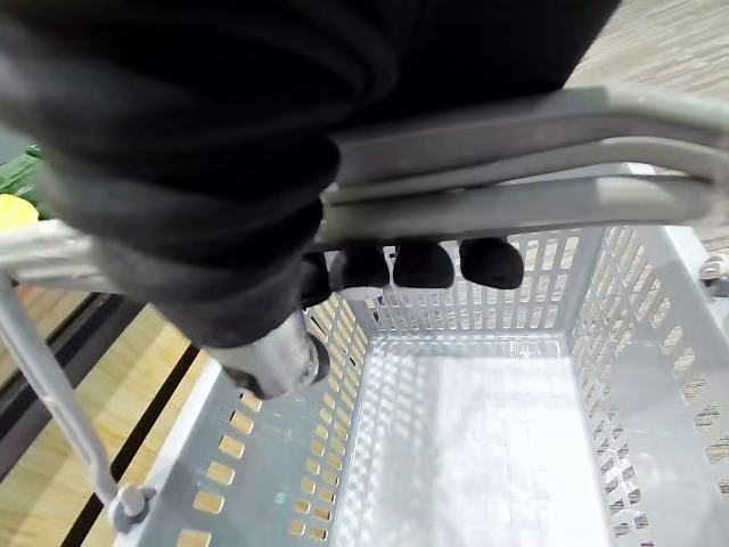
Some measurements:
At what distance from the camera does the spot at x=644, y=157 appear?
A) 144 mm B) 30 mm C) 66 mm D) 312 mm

C) 66 mm

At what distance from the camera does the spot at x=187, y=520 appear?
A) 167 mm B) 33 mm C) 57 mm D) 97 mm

A) 167 mm

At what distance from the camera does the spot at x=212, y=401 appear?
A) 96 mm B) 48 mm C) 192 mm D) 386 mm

C) 192 mm

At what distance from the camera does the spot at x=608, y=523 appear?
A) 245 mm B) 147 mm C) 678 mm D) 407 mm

A) 245 mm

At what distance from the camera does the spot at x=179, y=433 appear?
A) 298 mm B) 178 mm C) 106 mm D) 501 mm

B) 178 mm

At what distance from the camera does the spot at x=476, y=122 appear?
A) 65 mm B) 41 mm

A) 65 mm

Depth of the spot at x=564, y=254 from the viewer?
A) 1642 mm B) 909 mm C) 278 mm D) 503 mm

C) 278 mm

